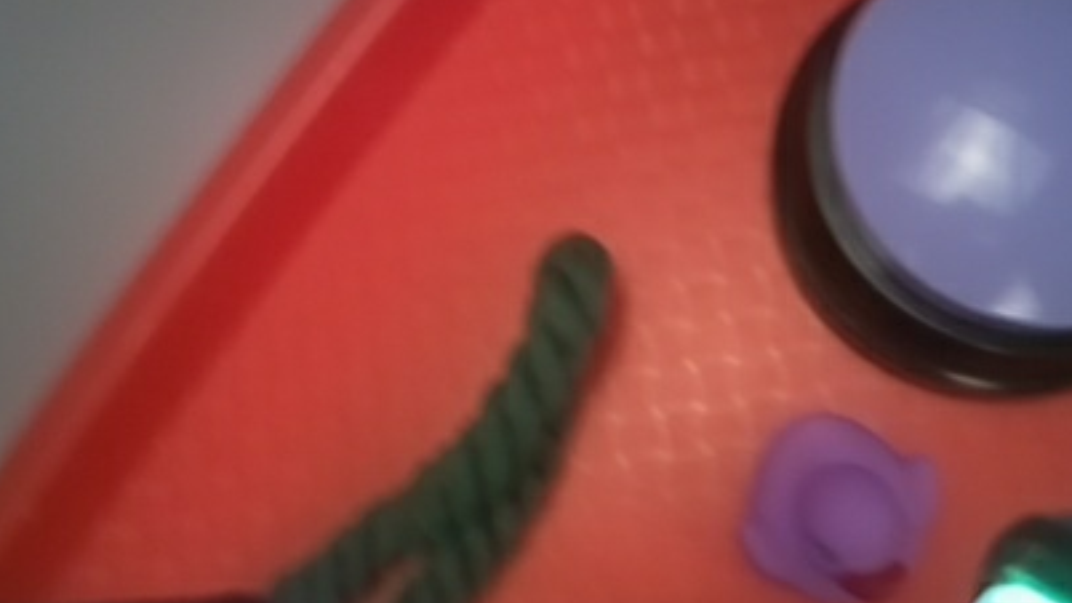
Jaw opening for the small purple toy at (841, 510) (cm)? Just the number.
3.1
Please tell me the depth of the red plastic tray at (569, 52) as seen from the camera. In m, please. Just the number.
0.183
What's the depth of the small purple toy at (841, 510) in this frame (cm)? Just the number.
14.8
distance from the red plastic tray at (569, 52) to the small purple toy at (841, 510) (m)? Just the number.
0.108
